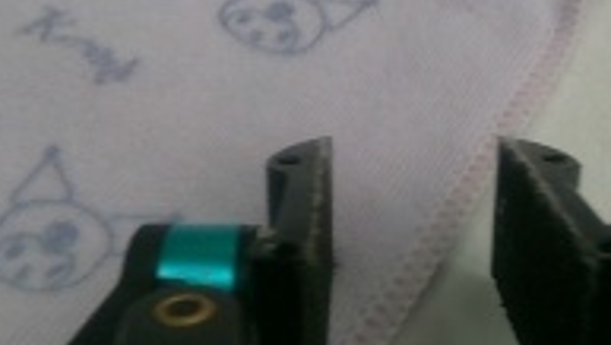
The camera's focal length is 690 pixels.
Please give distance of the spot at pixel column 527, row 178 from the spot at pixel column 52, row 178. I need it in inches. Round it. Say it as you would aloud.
Three inches.
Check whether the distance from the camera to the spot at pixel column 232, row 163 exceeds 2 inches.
Yes.
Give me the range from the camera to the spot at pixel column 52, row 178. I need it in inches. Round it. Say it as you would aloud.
Five inches.
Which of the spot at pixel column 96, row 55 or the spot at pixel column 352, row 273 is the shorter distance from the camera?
The spot at pixel column 352, row 273.
